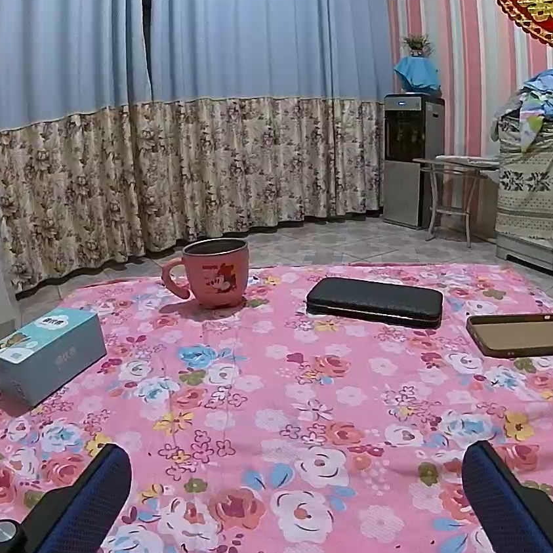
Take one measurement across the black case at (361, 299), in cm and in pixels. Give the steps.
True span ≈ 15.3 cm
Edge pixels: (310, 292), (442, 310)
Span in pixels = √((442 - 310)² + (310 - 292)²) = 133 px
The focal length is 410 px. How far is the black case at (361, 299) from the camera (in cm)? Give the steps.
Depth = focal length × true span / span in pixels = 410 × 15.3 / 133 = 47.2 cm
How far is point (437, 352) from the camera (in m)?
0.371
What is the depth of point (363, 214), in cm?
324.6
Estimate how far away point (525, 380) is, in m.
0.323
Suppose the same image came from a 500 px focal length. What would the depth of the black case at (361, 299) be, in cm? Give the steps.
Depth = focal length × true span / span in pixels = 500 × 15.3 / 133 = 57.5 cm
